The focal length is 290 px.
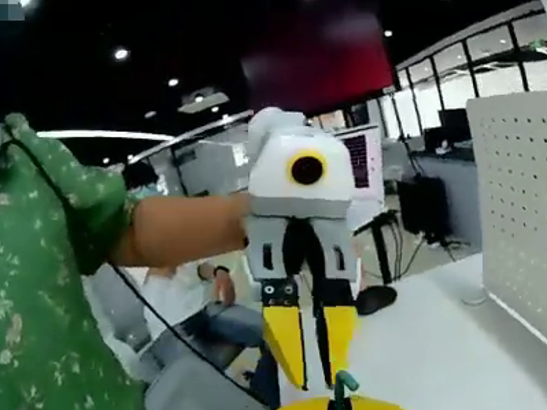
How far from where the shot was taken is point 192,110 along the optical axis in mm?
5402

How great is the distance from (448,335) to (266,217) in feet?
1.260

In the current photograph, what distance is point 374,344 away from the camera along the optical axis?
42.8 cm

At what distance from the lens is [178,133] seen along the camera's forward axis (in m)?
6.322

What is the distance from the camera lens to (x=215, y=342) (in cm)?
102.1

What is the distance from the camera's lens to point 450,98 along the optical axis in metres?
4.200

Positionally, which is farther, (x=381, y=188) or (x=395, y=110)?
(x=395, y=110)

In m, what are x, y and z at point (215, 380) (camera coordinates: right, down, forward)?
(-0.086, 0.219, 0.323)

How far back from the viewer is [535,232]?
0.280 m

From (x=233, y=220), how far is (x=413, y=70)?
6.204 metres

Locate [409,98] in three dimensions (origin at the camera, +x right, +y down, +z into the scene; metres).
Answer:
(2.695, -2.406, 5.409)

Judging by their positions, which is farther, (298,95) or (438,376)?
(298,95)

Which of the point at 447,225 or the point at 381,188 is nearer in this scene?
the point at 381,188

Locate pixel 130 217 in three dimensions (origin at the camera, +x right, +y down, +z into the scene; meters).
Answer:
(-0.186, 0.007, 0.344)

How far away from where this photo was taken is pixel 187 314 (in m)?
1.045

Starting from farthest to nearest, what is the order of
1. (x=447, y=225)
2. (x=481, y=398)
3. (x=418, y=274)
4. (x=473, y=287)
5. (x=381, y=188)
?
(x=447, y=225), (x=381, y=188), (x=418, y=274), (x=473, y=287), (x=481, y=398)

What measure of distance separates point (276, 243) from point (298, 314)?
6.0 centimetres

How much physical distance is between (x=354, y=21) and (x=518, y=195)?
0.507 metres

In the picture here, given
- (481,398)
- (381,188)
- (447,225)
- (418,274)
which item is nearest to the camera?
(481,398)

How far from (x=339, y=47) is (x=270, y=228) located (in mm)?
590

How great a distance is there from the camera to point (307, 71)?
2.431 feet

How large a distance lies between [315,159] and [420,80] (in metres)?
6.044

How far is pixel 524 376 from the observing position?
0.749 feet
